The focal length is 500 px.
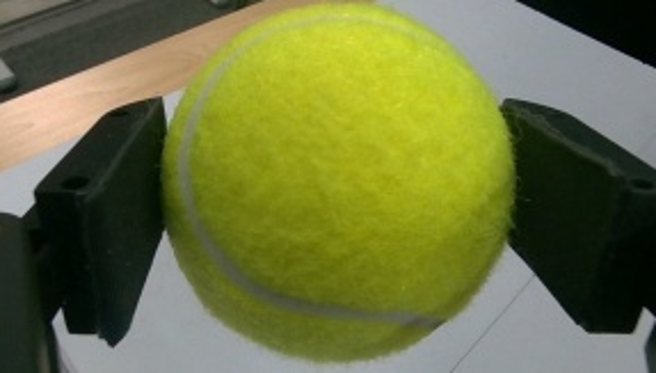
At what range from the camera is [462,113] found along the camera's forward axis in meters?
0.090

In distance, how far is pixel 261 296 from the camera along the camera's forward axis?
0.287ft

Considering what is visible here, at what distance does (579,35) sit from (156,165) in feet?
1.898

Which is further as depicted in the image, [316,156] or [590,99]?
[590,99]

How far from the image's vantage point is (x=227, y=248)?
0.286 feet

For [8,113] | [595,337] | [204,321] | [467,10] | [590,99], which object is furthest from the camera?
[467,10]

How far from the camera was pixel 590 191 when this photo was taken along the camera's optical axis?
84 millimetres

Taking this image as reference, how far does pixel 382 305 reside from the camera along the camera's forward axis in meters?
0.086

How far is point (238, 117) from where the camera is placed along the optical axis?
0.280 feet

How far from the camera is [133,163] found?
0.088m

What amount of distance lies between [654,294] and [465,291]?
1.15 inches

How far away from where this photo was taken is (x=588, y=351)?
306 mm

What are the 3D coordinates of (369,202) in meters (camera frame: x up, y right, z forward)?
(-0.003, 0.007, 0.082)

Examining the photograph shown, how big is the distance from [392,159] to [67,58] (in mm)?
1700

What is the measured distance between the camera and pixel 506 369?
291 millimetres

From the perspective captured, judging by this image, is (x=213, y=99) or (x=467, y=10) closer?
(x=213, y=99)

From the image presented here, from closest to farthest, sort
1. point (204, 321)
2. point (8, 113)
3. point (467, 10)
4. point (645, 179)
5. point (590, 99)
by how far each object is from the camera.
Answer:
point (645, 179) → point (204, 321) → point (8, 113) → point (590, 99) → point (467, 10)

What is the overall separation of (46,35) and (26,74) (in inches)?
8.41

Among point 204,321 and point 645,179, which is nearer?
point 645,179

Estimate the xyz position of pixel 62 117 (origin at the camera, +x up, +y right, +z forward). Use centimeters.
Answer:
(5.8, -22.6, 40.7)

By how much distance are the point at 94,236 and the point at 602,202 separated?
0.263ft

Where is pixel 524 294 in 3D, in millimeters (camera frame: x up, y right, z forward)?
(-69, 126, 327)
